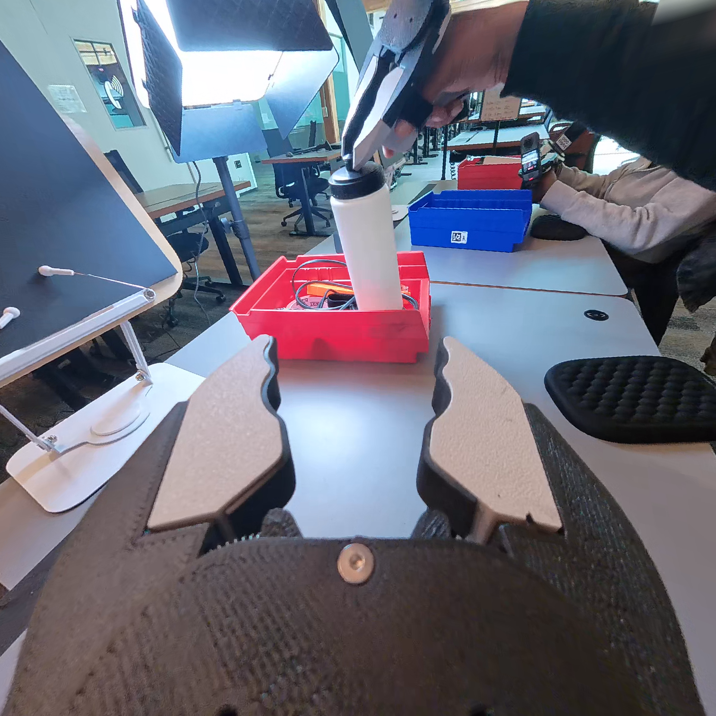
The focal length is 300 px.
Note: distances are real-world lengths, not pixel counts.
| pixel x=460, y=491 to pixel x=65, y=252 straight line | 0.454 metres. |
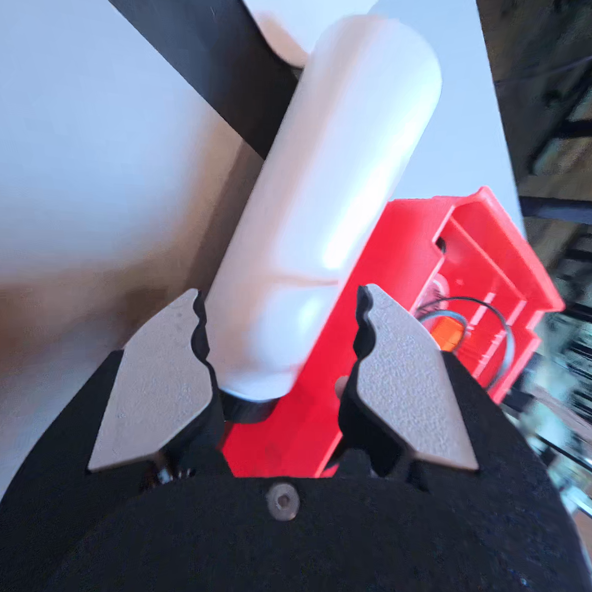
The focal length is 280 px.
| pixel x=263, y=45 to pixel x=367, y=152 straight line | 0.090 metres. |
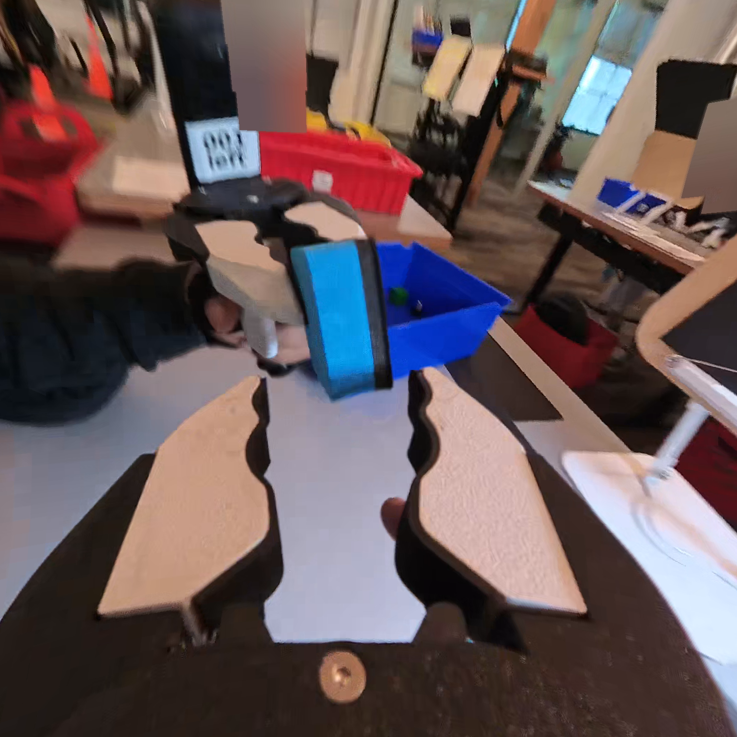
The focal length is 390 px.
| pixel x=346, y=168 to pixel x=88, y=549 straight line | 0.930 metres. |
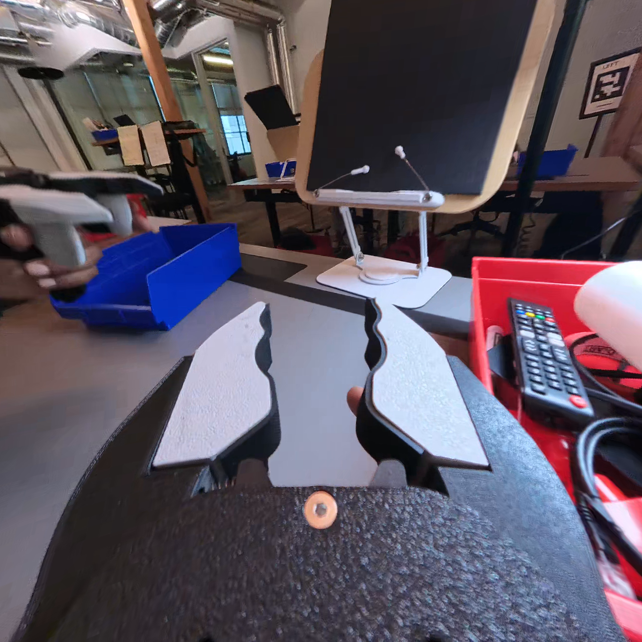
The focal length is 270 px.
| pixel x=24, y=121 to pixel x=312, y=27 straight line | 5.090 metres. |
